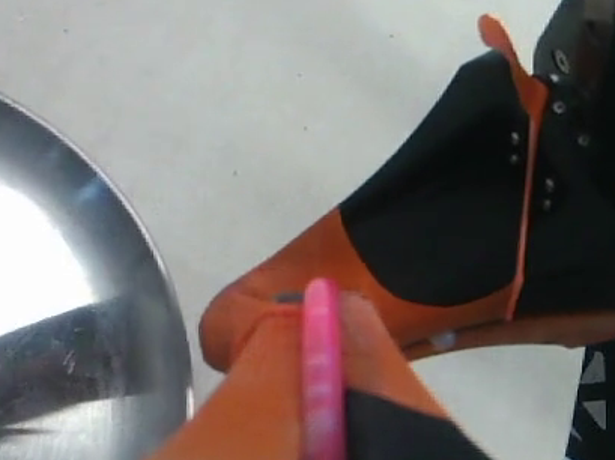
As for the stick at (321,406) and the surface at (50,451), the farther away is the surface at (50,451).
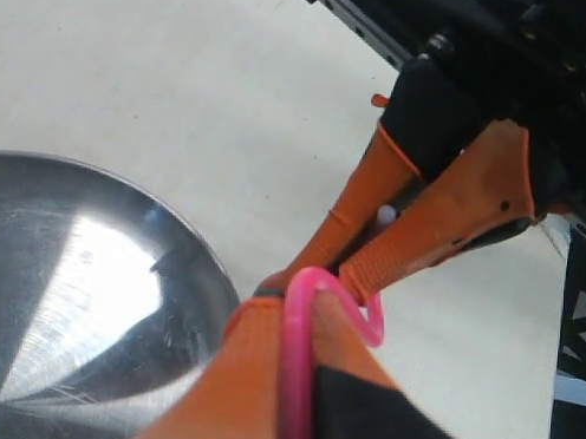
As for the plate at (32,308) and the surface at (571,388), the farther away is the surface at (571,388).
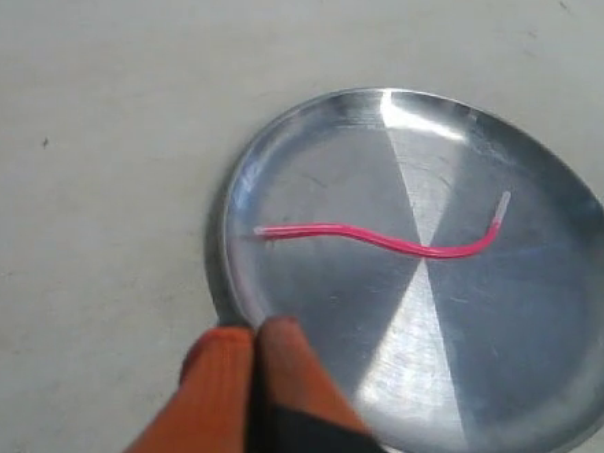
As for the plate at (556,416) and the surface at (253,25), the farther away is the surface at (253,25).
